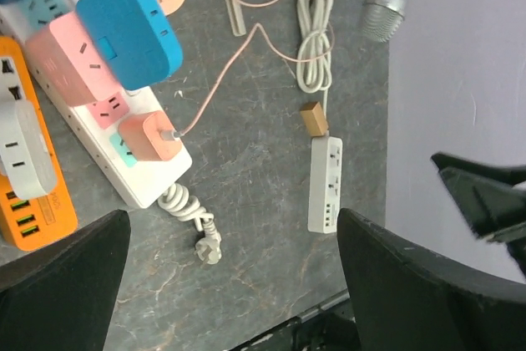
In comparison with the plug located at (143, 129), is the wooden block located at (312, 112) positioned left or right in the photo?

right

The plug located at (143, 129) stays where it is. Does the pink adapter located at (62, 49) need to be moved left or right to reach it?

right

quick one: in the image, would the pink adapter located at (62, 49) go down or up to get to the plug located at (143, 129)?

down

Does the wooden block located at (312, 112) have to move farther from or closer to the camera to get to the pink adapter located at (62, 49)?

closer

The wooden block located at (312, 112) is fixed. To meet it, should the plug located at (143, 129) go farther from the camera or closer to the camera? Reply with one of those two words.

farther

